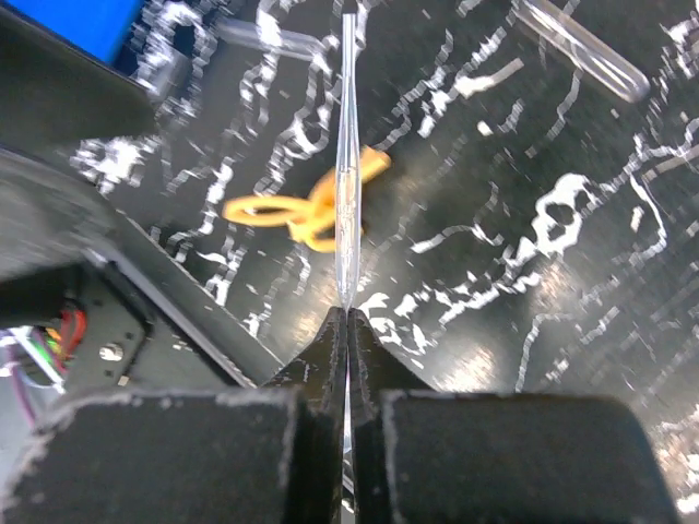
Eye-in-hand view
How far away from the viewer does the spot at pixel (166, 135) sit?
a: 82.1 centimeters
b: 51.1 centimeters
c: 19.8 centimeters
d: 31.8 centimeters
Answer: d
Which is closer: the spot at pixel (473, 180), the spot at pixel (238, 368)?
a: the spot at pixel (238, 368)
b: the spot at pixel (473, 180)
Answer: b
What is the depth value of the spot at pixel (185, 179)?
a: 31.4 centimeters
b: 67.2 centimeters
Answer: a
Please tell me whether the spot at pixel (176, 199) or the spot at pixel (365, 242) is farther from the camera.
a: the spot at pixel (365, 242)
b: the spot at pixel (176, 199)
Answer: b
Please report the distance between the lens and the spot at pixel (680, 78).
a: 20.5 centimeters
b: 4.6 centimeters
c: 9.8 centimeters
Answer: a
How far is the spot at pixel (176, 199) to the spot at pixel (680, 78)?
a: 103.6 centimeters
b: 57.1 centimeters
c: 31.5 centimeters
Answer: c
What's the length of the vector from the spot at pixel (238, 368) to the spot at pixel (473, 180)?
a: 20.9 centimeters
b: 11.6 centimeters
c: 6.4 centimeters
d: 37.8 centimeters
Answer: a
